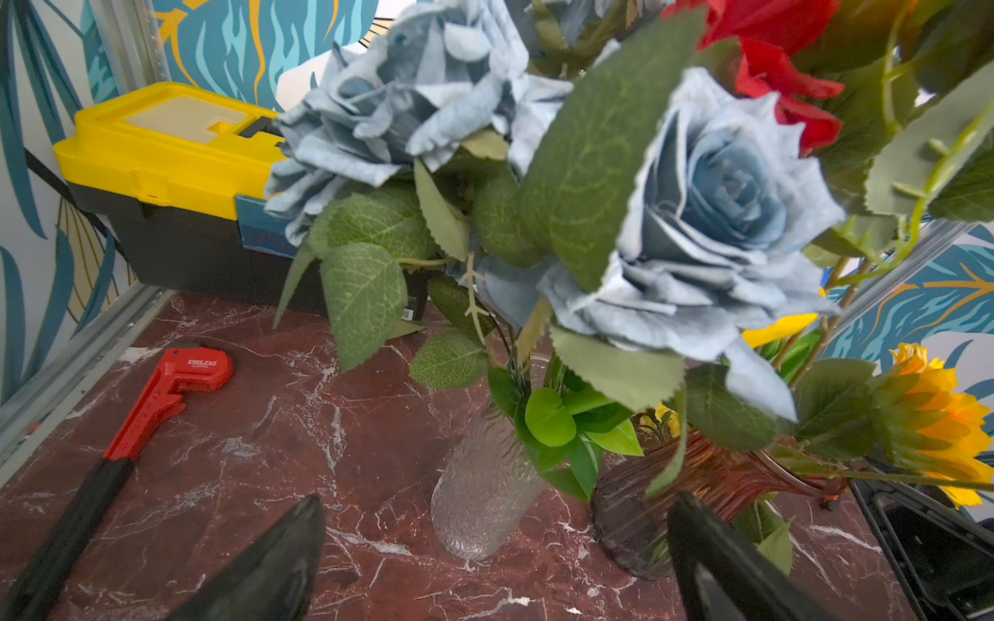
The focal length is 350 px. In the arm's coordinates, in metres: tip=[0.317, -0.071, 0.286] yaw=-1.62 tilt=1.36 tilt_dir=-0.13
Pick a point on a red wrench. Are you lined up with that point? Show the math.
Red wrench: pixel (161, 393)
Where the gripper would land if lowered vertically: below the image
Offset right in the image ≈ -0.235 m
Offset up in the image ≈ 0.164 m
Image right, in the arm's axes = (cos(yaw), sin(yaw)) = (cos(-1.62), sin(-1.62)) = (-0.049, -0.999)
Image up, in the arm's axes = (-sin(yaw), cos(yaw)) = (0.999, -0.049)
Move = offset right × image right + offset up × image up = -0.235 × (-0.049, -0.999) + 0.164 × (0.999, -0.049) = (0.175, 0.227) m
Target = tip + move = (0.317, -0.071) + (0.175, 0.227) = (0.492, 0.156) m
Distance to move = √(0.175² + 0.227²) = 0.287 m
Lined up (within 0.02 m)? 0.287 ≥ 0.02, so no
